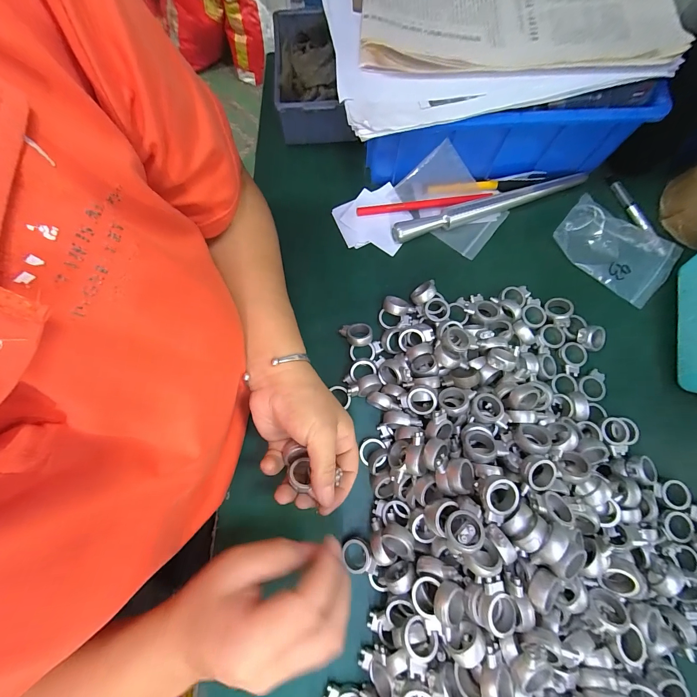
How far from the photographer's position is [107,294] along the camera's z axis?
5.59 inches

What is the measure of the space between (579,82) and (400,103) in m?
0.160

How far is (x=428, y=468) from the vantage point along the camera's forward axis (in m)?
0.257

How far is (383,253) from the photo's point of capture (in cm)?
35.4

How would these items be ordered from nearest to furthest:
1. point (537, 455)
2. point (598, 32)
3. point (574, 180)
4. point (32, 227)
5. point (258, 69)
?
point (32, 227) < point (537, 455) < point (598, 32) < point (574, 180) < point (258, 69)

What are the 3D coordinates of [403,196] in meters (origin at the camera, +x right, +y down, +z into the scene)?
(0.064, -0.178, 0.365)

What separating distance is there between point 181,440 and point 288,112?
0.355 metres

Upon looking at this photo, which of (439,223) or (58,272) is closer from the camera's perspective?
(58,272)

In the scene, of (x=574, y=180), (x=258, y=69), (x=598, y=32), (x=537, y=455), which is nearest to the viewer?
(x=537, y=455)

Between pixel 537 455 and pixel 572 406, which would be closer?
pixel 537 455

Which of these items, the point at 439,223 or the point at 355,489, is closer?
the point at 355,489

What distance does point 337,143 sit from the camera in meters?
0.393

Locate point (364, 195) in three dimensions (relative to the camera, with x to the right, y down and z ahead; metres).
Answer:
(0.019, -0.179, 0.364)

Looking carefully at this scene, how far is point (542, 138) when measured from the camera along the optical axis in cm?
31.5

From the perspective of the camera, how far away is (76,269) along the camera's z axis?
128mm

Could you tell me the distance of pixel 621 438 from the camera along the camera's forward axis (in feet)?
0.959

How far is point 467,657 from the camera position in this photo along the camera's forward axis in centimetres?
20.9

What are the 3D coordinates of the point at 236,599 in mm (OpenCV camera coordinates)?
(-68, 151, 188)

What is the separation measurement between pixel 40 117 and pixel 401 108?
27.9cm

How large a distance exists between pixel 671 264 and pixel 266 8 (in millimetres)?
1990

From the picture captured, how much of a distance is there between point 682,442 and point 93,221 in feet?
1.580

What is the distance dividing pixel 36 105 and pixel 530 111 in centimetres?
35.9

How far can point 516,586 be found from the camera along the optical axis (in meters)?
0.216
